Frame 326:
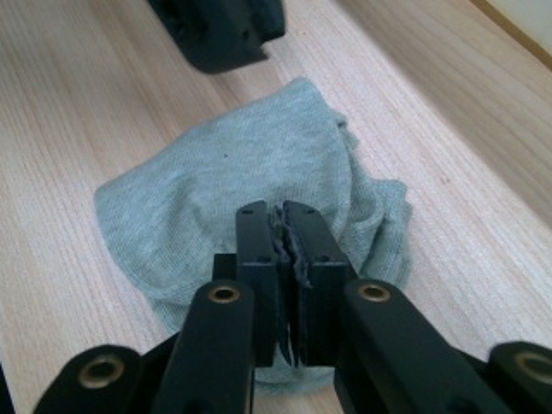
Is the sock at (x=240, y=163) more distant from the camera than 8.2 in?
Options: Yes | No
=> No
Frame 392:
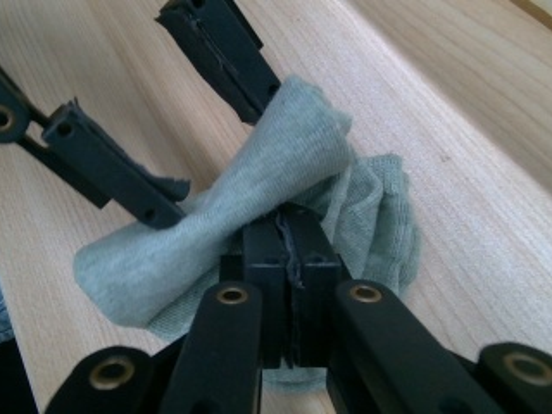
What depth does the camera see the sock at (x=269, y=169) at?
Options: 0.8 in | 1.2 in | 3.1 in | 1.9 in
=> 3.1 in
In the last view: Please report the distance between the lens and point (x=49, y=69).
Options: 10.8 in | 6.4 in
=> 6.4 in
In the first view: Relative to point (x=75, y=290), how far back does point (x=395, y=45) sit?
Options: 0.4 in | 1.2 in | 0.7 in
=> 1.2 in
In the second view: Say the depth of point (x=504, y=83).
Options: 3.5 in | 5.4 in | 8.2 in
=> 5.4 in
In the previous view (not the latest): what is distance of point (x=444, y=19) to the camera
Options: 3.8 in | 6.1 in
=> 6.1 in
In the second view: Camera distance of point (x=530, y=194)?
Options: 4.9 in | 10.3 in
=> 4.9 in
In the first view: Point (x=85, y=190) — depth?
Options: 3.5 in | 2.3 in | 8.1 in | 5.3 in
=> 5.3 in
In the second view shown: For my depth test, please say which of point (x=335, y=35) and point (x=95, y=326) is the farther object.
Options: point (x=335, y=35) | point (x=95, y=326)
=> point (x=335, y=35)
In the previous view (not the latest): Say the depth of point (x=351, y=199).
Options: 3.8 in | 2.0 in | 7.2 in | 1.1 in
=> 3.8 in
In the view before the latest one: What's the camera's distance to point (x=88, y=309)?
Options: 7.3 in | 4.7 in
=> 4.7 in
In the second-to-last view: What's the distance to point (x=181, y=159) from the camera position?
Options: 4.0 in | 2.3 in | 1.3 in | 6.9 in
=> 4.0 in
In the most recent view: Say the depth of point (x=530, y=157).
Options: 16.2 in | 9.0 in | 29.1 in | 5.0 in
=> 5.0 in
